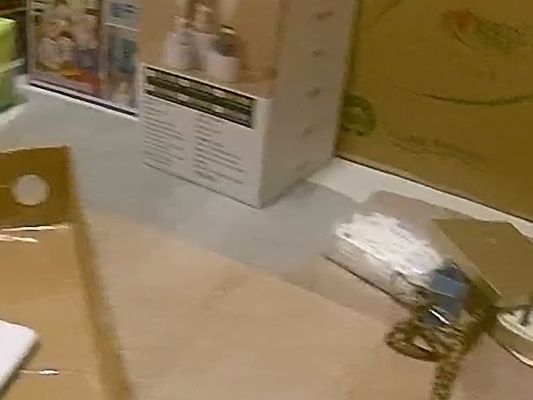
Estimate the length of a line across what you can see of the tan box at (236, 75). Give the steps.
True size ≈ 17.3 cm
Edges: (141, 61), (342, 91)
Size in pixels = √((342 - 141)² + (91 - 61)²) = 203 px
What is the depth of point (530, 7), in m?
0.471
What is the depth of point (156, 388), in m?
0.358
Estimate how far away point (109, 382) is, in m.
0.338
